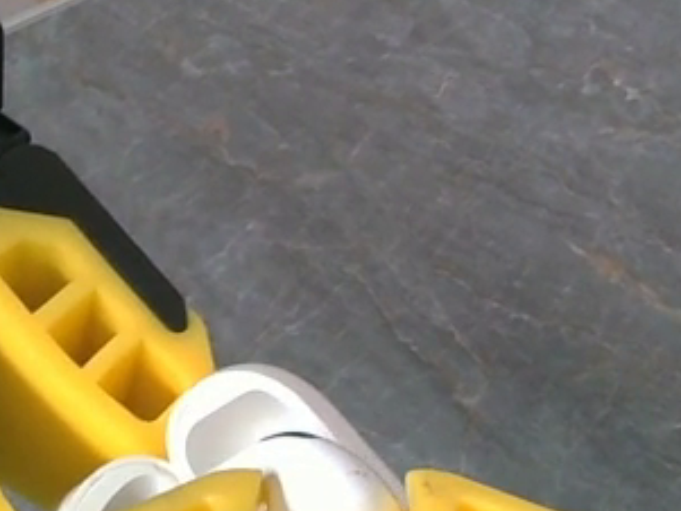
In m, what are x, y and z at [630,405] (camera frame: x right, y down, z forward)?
(0.131, 0.067, 0.406)

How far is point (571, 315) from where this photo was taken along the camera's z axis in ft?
1.426

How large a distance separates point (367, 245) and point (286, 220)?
0.159ft

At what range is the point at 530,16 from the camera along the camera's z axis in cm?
55.7

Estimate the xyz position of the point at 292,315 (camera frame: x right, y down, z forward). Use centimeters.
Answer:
(-2.4, 3.0, 45.1)

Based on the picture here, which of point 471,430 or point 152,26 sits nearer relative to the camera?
point 471,430

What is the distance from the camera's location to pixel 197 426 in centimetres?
12.0

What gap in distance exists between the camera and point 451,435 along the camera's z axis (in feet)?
1.336

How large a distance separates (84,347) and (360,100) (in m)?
0.412

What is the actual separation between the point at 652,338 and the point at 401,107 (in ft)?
0.647

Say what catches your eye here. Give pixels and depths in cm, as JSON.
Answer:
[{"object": "open case", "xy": [238, 426], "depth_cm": 12.1}]

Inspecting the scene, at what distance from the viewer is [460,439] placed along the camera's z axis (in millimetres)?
406

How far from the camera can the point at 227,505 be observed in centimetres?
8.3

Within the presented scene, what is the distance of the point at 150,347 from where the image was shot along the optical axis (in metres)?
0.137

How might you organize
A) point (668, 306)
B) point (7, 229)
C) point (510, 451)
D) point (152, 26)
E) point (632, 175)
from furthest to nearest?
1. point (152, 26)
2. point (632, 175)
3. point (668, 306)
4. point (510, 451)
5. point (7, 229)

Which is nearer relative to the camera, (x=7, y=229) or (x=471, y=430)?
(x=7, y=229)

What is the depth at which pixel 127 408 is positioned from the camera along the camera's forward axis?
140 mm

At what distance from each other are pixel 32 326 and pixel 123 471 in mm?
26
